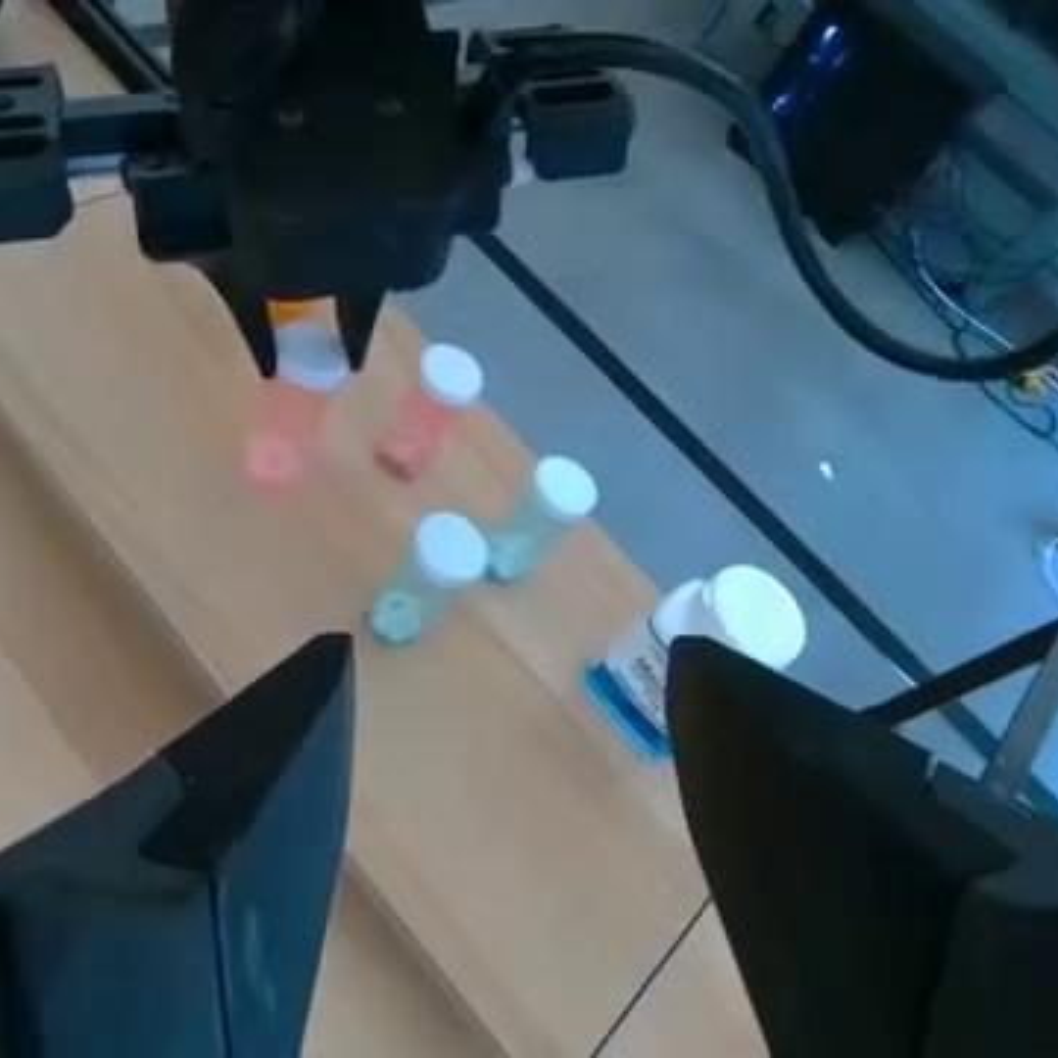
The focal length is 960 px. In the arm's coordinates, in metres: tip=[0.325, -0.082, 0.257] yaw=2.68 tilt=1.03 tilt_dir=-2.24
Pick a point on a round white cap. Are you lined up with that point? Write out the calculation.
Round white cap: at (756, 606)
Spot straight below the gripper: (185, 1036)
Error right in the image ≈ 0.167 m
Error up in the image ≈ 0.130 m
Image right, in the arm's axes = (cos(yaw), sin(yaw)) = (cos(2.68), sin(2.68)) = (-0.895, 0.445)
Image up, in the arm's axes = (-sin(yaw), cos(yaw)) = (-0.445, -0.895)
Move = error right × image right + error up × image up = 0.167 × (-0.895, 0.445) + 0.130 × (-0.445, -0.895) = (-0.207, -0.042) m
New position = tip + move = (0.325, -0.082) + (-0.207, -0.042) = (0.118, -0.124) m
Distance to move = √((-0.207)² + (-0.042)²) = 0.211 m
Lined up (within 0.02 m)? 0.211 ≥ 0.02, so no
